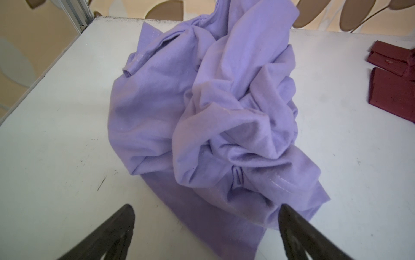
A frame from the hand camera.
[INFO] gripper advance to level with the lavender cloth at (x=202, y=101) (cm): 4
